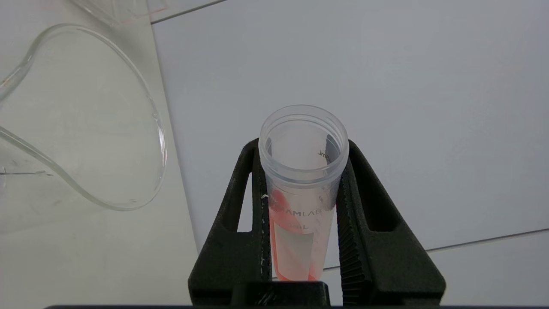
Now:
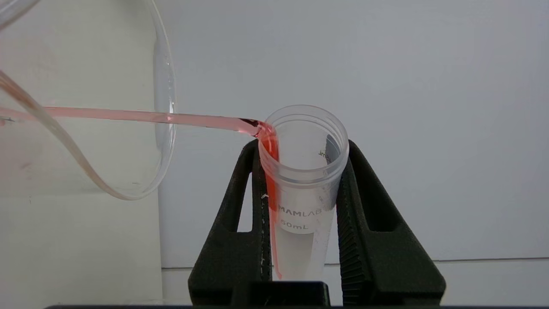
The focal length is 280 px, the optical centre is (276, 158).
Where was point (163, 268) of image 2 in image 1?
hidden
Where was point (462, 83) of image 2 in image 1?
[462, 56]
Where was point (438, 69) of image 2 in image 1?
[433, 48]
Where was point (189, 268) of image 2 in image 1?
hidden
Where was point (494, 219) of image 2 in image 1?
[536, 188]
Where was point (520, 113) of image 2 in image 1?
[536, 70]
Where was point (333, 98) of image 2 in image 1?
[334, 100]
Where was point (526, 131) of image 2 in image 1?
out of view
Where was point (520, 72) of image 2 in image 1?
[524, 29]
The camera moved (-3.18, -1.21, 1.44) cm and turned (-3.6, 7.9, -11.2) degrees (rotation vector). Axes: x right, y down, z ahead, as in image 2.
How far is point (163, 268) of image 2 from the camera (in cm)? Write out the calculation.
In image 1: hidden, so can't triangulate
Estimated depth ≈ 37.1 cm
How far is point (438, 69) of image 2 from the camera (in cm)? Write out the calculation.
In image 1: (433, 48)
Lens distortion: small
Without the rotation = (433, 48) rotated by (3.6, -7.9, 11.2) degrees = (407, 64)
Disparity in x = 407 - 438 = -31 px
Pixels from centre = 407 - 276 = 131 px
Depth = (focal length * move right - pixels from centre * move ahead) / disparity = (280 * (-3.18) - 131 * 1.44) / (-31) = (-890.4 - 188.64) / (-31) = -1079.04 / (-31) = 34.8 cm
